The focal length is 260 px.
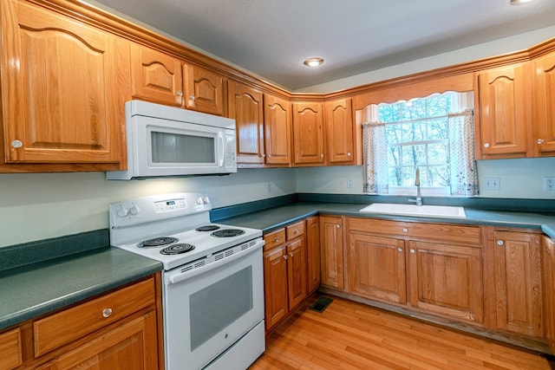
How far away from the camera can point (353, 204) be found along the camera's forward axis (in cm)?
298

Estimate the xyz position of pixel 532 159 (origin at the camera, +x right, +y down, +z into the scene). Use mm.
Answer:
(2098, -214, 2170)

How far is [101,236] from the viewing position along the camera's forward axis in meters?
1.58

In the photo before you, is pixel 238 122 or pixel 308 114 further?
pixel 308 114

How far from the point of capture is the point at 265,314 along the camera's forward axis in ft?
6.42

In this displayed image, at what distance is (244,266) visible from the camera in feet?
5.69

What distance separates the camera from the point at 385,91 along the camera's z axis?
256cm

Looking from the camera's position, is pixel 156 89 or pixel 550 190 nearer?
pixel 156 89

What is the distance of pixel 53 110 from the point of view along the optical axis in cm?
119

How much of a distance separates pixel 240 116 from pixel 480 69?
197cm

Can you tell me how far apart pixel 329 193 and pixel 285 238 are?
1.21 metres

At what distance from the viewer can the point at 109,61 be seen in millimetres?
1385

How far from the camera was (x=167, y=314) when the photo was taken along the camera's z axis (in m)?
1.30

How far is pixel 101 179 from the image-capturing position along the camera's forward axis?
63.6 inches

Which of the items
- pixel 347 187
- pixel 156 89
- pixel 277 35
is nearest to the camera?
pixel 156 89

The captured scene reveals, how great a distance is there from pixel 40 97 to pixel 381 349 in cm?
252

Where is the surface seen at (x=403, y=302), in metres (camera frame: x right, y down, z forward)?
(1.09, 1.02, 2.27)

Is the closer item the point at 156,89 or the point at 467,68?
the point at 156,89

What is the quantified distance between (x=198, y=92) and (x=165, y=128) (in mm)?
419

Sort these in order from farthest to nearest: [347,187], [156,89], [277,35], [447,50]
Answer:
[347,187] > [447,50] > [277,35] > [156,89]

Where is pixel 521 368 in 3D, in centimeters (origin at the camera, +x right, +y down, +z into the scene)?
(157, 118, 169)

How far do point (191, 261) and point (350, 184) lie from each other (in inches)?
85.2

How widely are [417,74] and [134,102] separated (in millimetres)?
2316
